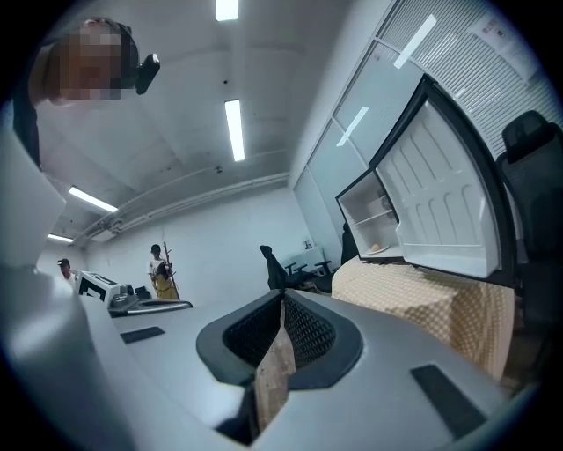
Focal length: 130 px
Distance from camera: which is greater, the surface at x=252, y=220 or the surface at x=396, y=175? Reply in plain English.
The farther one is the surface at x=252, y=220.

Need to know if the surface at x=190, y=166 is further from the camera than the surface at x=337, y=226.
yes

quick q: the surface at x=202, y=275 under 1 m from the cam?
no

